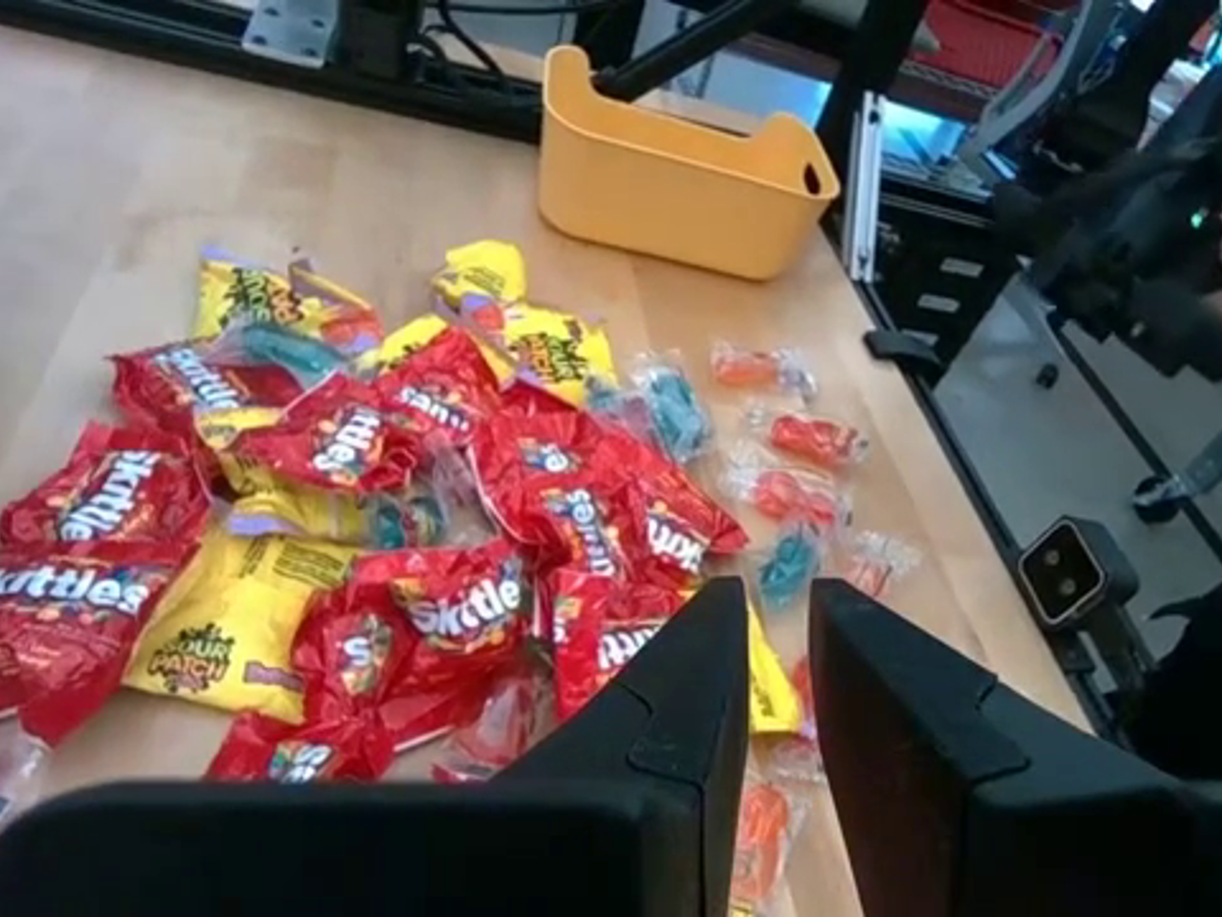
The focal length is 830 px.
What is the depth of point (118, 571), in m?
0.272
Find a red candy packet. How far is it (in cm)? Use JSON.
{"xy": [126, 495], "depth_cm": 29.6}
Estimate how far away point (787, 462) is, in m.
0.464
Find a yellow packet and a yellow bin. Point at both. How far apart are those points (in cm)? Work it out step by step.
Yellow packet: at (215, 640), depth ≈ 27.7 cm
Yellow bin: at (696, 194), depth ≈ 53.9 cm
Difference across the image ≈ 28.4 cm
Depth difference = 53.9 − 27.7 = 26.2 cm
Straight-line distance = √(difference across the image² + depth difference²) = √(28.4² + 26.2²) = 38.6 cm
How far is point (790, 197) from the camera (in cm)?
54.4
